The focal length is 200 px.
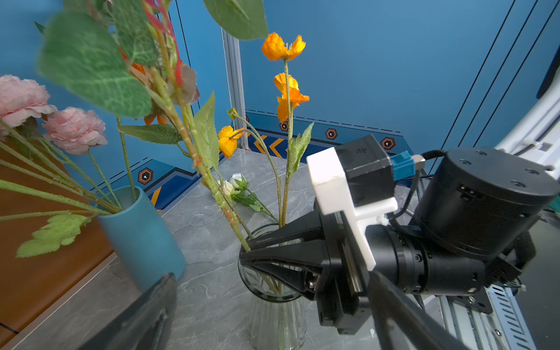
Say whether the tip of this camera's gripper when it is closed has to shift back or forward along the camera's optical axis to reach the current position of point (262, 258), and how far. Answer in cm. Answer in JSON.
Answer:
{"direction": "forward", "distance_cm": 7.9}

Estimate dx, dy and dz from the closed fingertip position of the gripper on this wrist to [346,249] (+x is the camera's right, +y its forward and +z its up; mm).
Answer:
(59, 60, -7)

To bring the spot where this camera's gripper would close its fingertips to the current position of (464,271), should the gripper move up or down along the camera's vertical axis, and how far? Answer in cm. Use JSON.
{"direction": "down", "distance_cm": 2.5}

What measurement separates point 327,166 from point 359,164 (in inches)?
0.68

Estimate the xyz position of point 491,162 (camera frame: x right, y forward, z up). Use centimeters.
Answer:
(15.6, 14.0, 0.6)

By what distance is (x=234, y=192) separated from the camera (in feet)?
2.061

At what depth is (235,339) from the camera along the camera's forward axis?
355 millimetres

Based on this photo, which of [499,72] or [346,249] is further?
[499,72]

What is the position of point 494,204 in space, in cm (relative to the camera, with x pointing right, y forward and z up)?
(13.8, 12.2, -1.9)

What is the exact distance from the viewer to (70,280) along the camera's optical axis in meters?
0.450

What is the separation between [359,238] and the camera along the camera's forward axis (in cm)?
13.9

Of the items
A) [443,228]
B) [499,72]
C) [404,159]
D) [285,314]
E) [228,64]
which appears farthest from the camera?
[228,64]

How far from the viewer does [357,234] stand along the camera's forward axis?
137 millimetres

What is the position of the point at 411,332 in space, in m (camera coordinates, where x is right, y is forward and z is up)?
(0.051, 0.071, -0.055)

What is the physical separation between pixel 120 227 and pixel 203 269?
0.699 feet

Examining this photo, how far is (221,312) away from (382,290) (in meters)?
0.398

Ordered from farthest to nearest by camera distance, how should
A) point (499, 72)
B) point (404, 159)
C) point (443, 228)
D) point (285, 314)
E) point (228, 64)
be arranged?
point (228, 64) → point (499, 72) → point (285, 314) → point (443, 228) → point (404, 159)

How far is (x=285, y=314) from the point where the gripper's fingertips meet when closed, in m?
0.203

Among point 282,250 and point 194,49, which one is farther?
point 194,49

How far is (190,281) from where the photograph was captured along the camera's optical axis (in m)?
0.436

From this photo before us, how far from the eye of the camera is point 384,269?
16.1 cm

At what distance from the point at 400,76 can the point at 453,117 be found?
0.191 m

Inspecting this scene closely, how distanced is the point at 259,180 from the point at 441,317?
1.811ft

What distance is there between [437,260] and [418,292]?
3.3 cm

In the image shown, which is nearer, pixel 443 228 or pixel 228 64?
pixel 443 228

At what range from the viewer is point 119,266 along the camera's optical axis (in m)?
0.467

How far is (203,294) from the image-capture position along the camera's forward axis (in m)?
0.414
